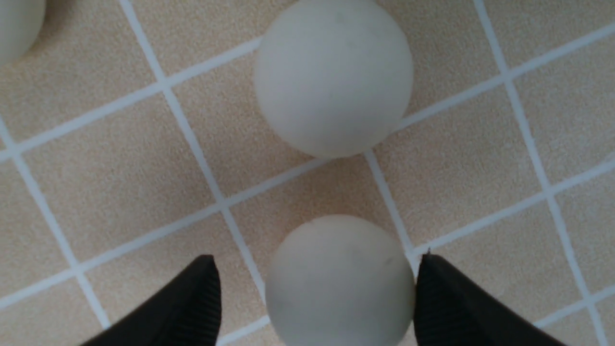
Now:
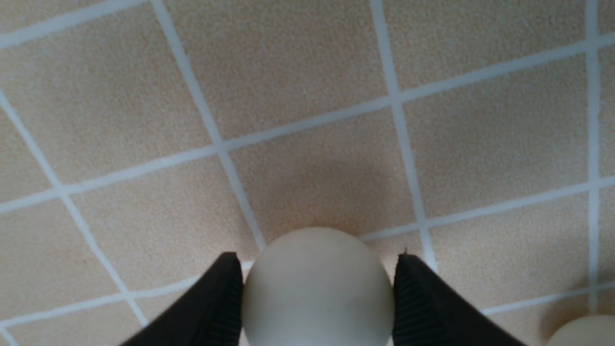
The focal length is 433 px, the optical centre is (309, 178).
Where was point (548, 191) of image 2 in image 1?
out of view
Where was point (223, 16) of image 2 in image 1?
out of view
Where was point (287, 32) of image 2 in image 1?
out of view
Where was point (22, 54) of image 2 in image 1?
out of view
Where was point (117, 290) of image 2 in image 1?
out of view
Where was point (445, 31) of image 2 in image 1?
out of view
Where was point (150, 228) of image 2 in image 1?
out of view
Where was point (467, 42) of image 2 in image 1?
out of view
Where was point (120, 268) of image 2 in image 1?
out of view
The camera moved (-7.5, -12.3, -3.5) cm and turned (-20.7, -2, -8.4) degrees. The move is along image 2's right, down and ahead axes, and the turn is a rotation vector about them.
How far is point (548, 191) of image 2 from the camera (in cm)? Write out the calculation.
Same point in image 1: out of view, so can't triangulate
Depth ≈ 12.0 cm
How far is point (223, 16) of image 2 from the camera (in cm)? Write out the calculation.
Same point in image 1: out of view, so can't triangulate
Depth ≈ 9.8 cm
